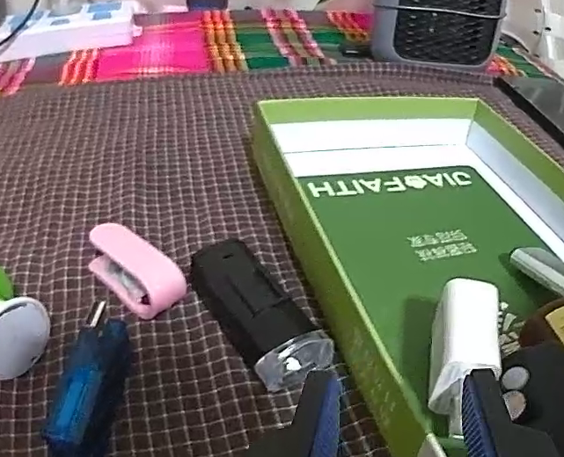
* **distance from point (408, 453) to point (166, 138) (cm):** 24
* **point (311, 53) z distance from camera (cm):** 48
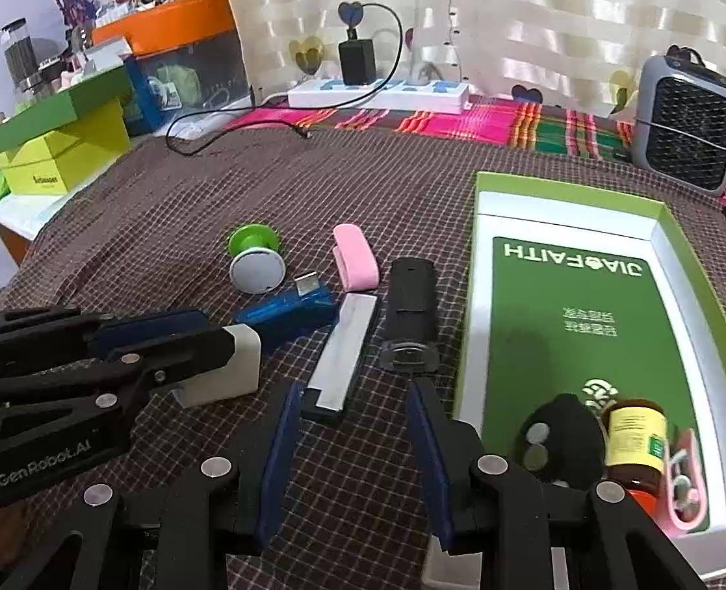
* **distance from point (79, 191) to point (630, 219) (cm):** 61
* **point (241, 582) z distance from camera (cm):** 12
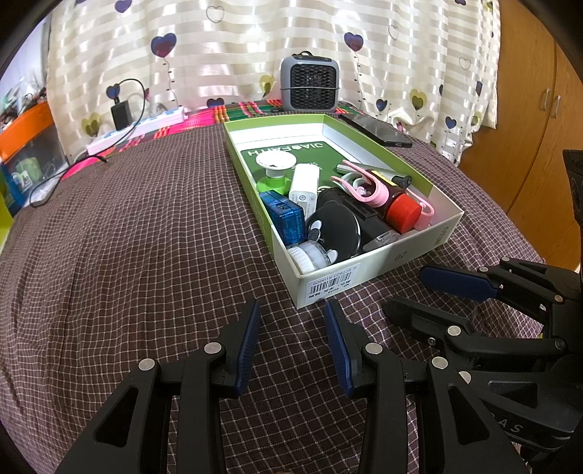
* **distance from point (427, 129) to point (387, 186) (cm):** 71
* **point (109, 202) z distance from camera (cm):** 20
